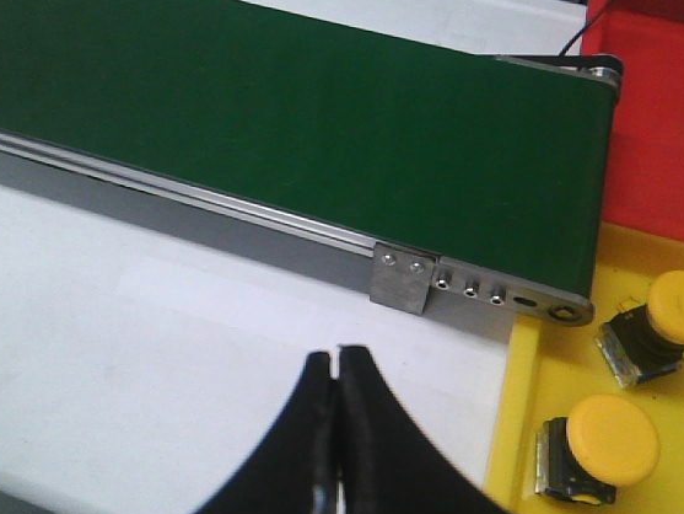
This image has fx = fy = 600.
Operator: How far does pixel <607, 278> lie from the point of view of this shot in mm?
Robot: Around 384 mm.
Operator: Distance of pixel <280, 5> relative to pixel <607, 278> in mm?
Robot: Around 337 mm.
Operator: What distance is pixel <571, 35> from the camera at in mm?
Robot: Around 487 mm.
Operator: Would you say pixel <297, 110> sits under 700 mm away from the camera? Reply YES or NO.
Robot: YES.
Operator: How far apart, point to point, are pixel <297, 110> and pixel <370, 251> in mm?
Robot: Around 100 mm.
